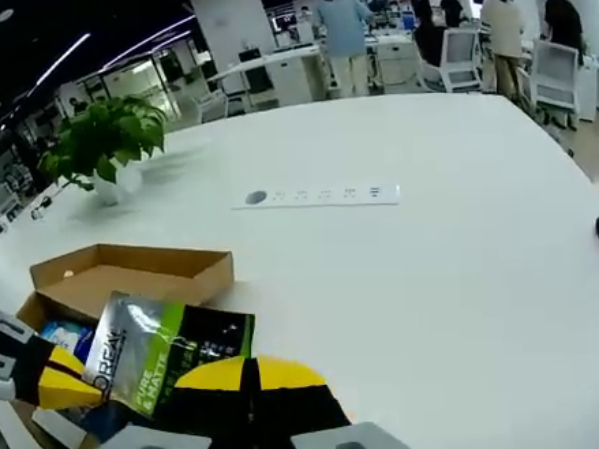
Which sits closer to the camera, the spot at <485, 197> or the spot at <108, 340>, in this frame? Reply in plain English.
The spot at <108, 340> is nearer.
Looking at this photo, would you say the spot at <352, 73> is nearer to the camera than the spot at <265, 194>?
no
closer one? the spot at <344, 253> / the spot at <341, 302>
Reply in plain English.
It's the spot at <341, 302>.
camera to the spot at <440, 388> distance pls
In centimetres, please. Reply in plain English.
It's 20.7 centimeters away.
How far is it from the spot at <485, 197> over to the spot at <265, 194>, in centimetres? Reply in plain English.
Roughly 38.5 centimeters in a straight line.
Find the real distance, not the image one, between the spot at <344, 253> and the spot at <440, 388>. In centimetres, please. Reply in plain English.
approx 20.7 centimeters
need distance the spot at <341, 302> to the spot at <108, 340>
In centimetres, please. Reply in plain English.
They're about 23.5 centimeters apart.
